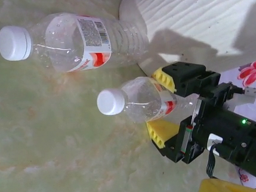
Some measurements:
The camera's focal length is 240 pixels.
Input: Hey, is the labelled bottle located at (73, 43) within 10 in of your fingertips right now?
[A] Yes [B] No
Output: A
